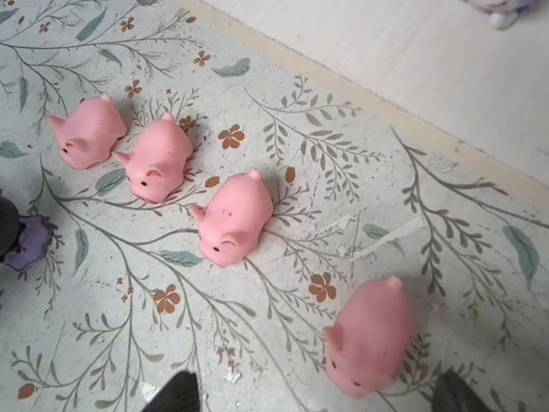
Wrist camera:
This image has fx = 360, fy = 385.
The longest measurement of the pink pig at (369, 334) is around 2 inches.
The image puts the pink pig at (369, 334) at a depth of 6 inches.
